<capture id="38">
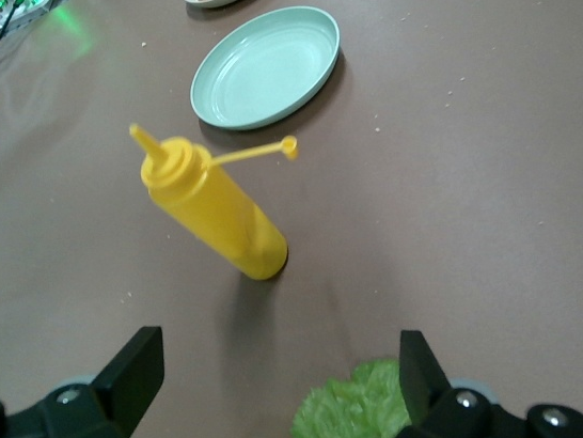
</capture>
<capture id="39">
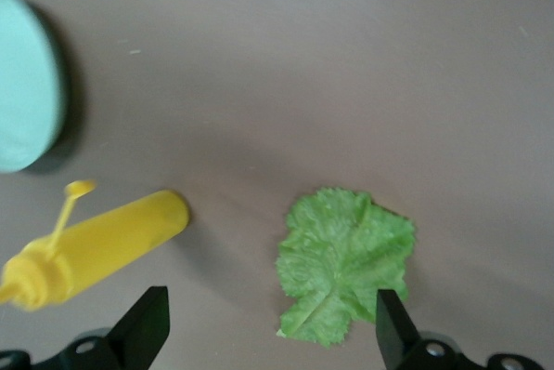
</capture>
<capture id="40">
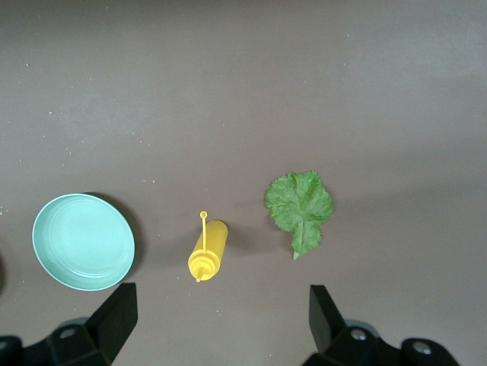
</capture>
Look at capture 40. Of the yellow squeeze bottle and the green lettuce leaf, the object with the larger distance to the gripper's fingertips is the green lettuce leaf.
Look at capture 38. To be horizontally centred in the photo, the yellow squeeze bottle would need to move right.
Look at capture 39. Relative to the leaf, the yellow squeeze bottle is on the left in the image.
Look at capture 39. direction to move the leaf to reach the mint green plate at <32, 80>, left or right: left
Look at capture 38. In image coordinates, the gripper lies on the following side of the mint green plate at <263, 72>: right.
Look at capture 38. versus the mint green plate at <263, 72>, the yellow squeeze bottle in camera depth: closer
